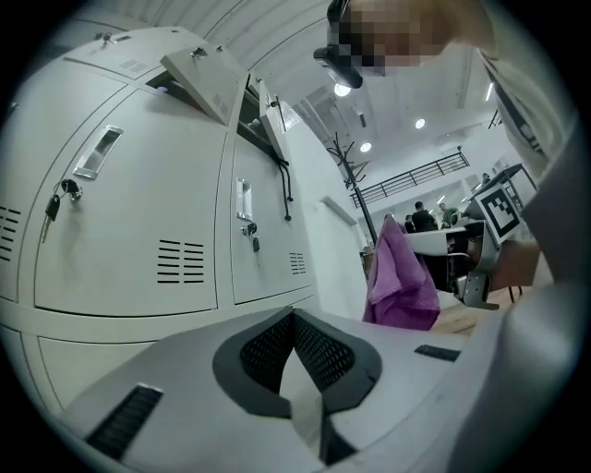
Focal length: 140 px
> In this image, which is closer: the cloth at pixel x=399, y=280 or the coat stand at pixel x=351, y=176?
the cloth
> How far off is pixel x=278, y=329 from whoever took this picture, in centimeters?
8.2 centimeters
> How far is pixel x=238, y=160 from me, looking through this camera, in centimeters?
31.5 centimeters
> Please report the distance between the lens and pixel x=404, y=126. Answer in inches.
129.4 inches
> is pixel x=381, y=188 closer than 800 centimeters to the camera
yep
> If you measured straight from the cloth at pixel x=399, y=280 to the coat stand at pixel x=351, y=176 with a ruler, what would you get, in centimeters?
137.5 centimeters
